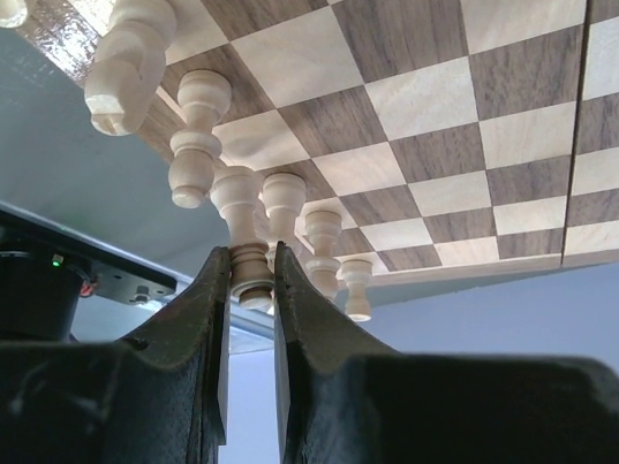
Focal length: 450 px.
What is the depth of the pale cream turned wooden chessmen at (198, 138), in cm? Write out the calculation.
True span ~ 1.4 cm
Opposite edges: (173, 134), (221, 143)
Span in pixels = sqrt((221 - 173)**2 + (143 - 134)**2) = 49 px
Distance from the camera = focal length * true span / span in pixels = 450 * 1.4 / 49 = 12.9 cm
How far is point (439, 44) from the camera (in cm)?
12.3
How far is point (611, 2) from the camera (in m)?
0.109
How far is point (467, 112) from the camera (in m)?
0.145
